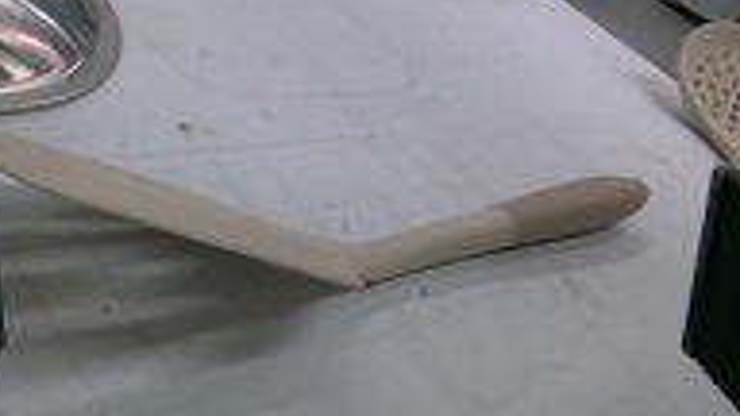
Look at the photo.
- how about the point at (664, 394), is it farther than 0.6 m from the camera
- Nope
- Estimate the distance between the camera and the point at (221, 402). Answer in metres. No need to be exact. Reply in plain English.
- Looking through the camera, the point at (221, 402) is about 0.18 m away.
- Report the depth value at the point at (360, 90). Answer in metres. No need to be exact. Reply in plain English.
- From the lens, the point at (360, 90) is about 0.35 m away.
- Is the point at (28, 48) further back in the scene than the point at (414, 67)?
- Nope
